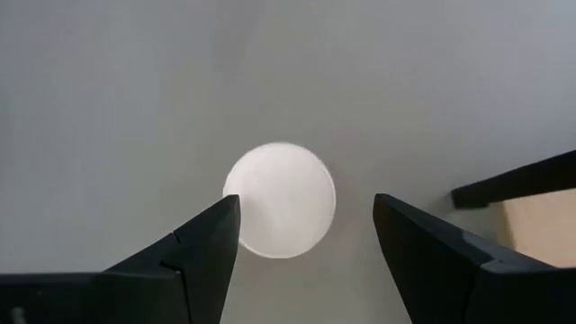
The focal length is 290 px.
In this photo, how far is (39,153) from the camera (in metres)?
0.207

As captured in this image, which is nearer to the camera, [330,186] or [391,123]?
[330,186]

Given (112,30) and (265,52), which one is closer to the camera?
(265,52)

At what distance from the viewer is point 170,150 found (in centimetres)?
19.5

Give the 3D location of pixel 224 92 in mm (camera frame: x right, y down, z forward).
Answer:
(-43, -47, 200)

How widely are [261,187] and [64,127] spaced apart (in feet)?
0.599

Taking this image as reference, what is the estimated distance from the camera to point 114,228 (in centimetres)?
18.7

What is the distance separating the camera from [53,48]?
227 mm

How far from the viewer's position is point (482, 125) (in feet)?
0.567

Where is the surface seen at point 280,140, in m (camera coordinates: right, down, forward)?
(-0.004, -0.013, 0.187)

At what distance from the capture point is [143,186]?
0.191 metres

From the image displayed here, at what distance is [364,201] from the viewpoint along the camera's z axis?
0.565 feet

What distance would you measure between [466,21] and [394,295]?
0.584 feet

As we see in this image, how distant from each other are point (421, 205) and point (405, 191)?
0.012m

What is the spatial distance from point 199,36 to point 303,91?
0.090 m

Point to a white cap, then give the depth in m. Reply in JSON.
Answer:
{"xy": [280, 198], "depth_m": 0.112}

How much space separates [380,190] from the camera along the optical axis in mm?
172

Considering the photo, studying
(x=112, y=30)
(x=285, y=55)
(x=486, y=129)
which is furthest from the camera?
(x=112, y=30)
